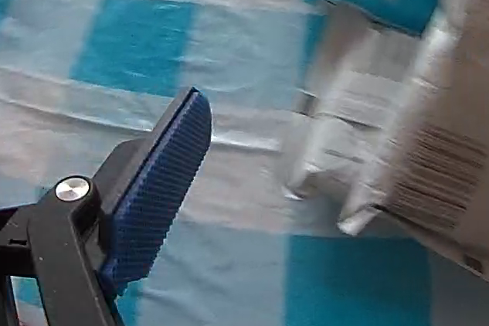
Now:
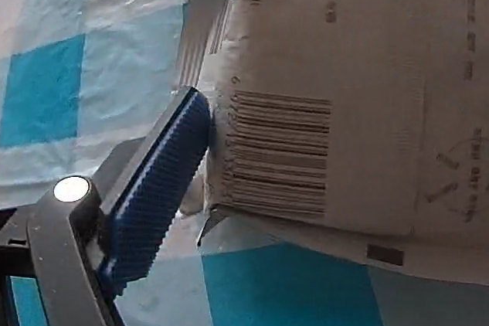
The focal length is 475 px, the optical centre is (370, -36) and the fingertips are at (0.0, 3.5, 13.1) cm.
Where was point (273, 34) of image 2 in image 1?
[464, 89]
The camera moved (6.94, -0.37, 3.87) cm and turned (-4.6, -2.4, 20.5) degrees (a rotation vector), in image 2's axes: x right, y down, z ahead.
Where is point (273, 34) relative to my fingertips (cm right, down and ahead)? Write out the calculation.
Match in image 1: (464, 89)
Lens distortion: small
With the camera's turn undone = (464, 89) rotated by (4.6, 2.4, -20.5) degrees = (514, 7)
Shift in x = 514 - 273 = 241 px
Pixels from centre = 514 - 370 = 144 px
Depth = (focal length * move right - pixels from centre * move ahead) / shift = (475 * 6.94 - 144 * 3.87) / 241 = (3296.5 - 557.28) / 241 = 2739.22 / 241 = 11.4 cm
Right of the camera = (x - centre x) * depth / focal length = (273 - 370) * 11.4 / 475 = -2.3 cm
Down from the camera = (y - centre y) * depth / focal length = (34 - (-36)) * 11.4 / 475 = 1.7 cm
Offset = (right, down, depth) - fingertips = (-2.3, 1.7, 11.4) - (0.0, 3.5, 13.1) = (-2.3, -1.8, -1.7) cm
Would the fingertips close on that exact spot? no
